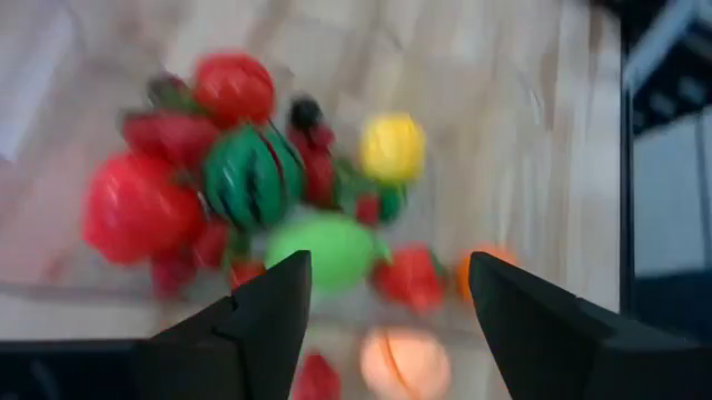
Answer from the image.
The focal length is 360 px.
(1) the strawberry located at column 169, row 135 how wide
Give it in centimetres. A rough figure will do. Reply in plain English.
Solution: The strawberry located at column 169, row 135 measures 3 centimetres across.
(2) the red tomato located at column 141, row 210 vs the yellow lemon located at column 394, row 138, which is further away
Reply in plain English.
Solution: Of the two, the red tomato located at column 141, row 210 and the yellow lemon located at column 394, row 138, the farther is the yellow lemon.
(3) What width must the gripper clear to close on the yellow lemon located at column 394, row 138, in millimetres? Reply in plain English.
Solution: A gripper closing on the yellow lemon located at column 394, row 138 needs an opening of about 46 millimetres.
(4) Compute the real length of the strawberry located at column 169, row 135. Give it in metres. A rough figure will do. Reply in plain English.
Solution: Taking its longest dimension, the strawberry located at column 169, row 135 measures about 0.05 metres.
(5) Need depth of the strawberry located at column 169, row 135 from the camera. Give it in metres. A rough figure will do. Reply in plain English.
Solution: In camera coordinates, the strawberry located at column 169, row 135 has a depth of 0.20 metres.
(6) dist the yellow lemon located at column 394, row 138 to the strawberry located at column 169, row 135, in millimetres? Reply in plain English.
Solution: The 3D distance between the yellow lemon located at column 394, row 138 and the strawberry located at column 169, row 135 comes to 143 millimetres.
